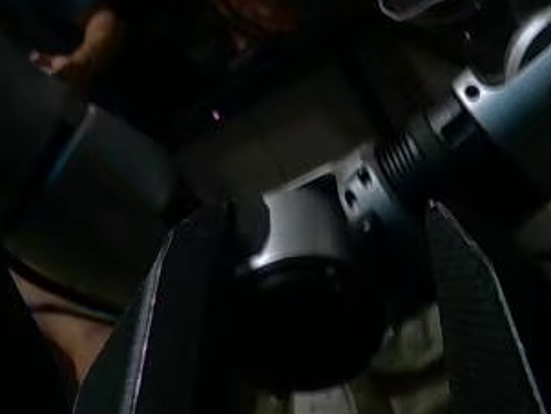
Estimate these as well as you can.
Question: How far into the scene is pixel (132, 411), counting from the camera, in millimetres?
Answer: 73 millimetres.

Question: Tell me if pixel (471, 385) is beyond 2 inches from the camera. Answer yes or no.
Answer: Yes.

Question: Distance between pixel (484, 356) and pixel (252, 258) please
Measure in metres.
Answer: 0.158 metres.

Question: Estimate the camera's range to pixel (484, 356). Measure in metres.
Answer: 0.087 metres.

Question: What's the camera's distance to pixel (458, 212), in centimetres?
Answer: 10.8 centimetres.

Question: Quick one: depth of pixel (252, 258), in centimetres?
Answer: 24.2 centimetres.

